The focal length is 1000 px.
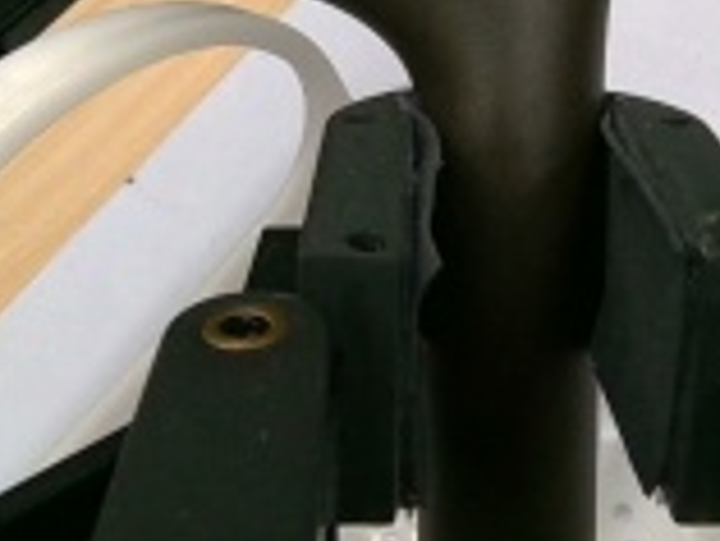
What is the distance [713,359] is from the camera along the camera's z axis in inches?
3.06

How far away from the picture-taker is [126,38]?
0.384 ft

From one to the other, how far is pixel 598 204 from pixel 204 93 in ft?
0.737

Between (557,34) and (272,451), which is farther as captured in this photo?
(557,34)

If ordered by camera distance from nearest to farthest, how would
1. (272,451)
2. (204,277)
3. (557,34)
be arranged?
(272,451), (557,34), (204,277)

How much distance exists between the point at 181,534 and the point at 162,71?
0.273 m

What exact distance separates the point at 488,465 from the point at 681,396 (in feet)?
0.078

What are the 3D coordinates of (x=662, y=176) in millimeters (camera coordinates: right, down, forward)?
(27, -8, 86)

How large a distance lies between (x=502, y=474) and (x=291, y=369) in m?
0.035

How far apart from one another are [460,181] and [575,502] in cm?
3.4

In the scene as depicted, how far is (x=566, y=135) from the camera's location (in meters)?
0.092

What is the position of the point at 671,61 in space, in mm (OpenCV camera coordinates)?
(87, -58, 269)

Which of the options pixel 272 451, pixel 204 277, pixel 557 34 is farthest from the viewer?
pixel 204 277

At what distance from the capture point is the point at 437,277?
9.7cm

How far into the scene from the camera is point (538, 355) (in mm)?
96

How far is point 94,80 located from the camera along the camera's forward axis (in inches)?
4.51

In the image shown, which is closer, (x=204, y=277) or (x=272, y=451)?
(x=272, y=451)

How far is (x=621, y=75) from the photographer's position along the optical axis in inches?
10.64

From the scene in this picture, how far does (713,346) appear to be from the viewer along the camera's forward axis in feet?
0.253

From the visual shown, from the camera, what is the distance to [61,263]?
0.281 m

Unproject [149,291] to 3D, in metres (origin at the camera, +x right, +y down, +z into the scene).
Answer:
(-0.055, 0.005, 0.268)

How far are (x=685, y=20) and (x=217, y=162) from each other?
140mm
